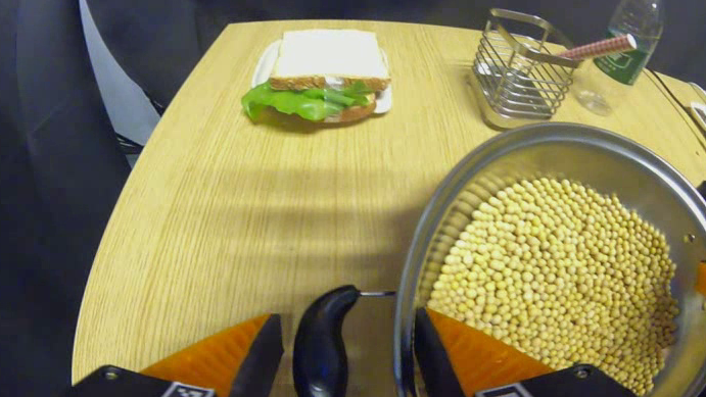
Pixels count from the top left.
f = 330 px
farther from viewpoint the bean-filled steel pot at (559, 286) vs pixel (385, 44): Pixel (385, 44)
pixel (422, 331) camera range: 12 centimeters
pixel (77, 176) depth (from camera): 42 centimeters
